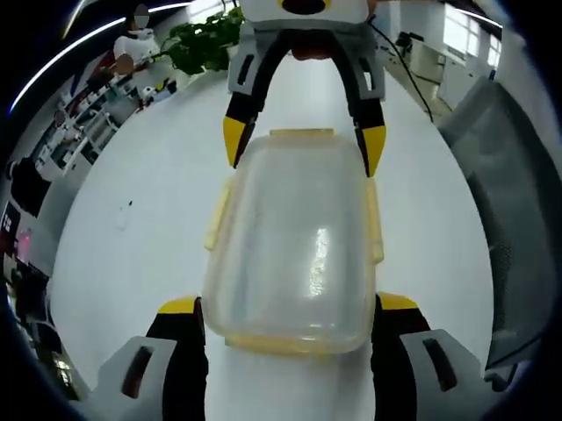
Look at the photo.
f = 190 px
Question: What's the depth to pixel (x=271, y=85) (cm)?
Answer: Approximately 39.8 centimeters.

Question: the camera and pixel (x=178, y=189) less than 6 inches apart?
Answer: no

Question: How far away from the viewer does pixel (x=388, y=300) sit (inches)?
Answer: About 3.5 inches from the camera.

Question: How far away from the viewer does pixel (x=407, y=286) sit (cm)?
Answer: 14.7 centimeters from the camera.

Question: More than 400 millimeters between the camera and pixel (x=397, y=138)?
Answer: no

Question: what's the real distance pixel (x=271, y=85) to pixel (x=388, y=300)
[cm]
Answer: Looks like 49.6 centimeters.

